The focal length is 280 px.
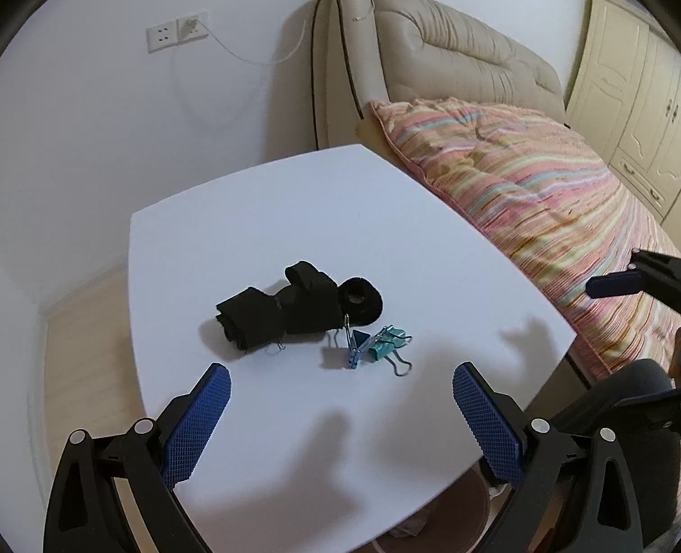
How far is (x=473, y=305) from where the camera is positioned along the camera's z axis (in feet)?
0.692

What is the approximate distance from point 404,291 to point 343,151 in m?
0.259

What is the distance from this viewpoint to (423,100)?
0.605 meters

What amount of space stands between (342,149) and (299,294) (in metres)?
0.292

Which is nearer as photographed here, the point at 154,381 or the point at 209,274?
the point at 154,381

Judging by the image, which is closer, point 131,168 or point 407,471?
point 407,471

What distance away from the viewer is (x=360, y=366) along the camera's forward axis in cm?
17.4

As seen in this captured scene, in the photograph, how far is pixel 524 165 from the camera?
1.551 ft

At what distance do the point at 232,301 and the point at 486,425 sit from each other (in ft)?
0.490

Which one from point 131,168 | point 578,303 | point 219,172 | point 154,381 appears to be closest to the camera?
point 154,381

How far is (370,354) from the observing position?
0.590ft

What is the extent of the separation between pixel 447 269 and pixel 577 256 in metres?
0.359

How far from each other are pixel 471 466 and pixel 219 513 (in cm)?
15.7

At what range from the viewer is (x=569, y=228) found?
0.408 metres

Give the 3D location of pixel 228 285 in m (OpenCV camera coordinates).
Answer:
(-0.091, 0.006, 0.211)

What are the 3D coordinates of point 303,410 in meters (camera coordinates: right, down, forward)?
(-0.022, 0.081, 0.153)

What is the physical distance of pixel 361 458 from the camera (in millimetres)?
135

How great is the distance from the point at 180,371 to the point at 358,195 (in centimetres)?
24.8

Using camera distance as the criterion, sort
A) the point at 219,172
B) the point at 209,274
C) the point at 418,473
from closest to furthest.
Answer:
the point at 418,473 < the point at 209,274 < the point at 219,172

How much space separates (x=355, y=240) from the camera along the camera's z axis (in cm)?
25.2

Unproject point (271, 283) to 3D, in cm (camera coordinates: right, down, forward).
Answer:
(-5.4, 0.6, 21.4)

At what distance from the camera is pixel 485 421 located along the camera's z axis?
75 millimetres

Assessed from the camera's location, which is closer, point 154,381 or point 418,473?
point 418,473
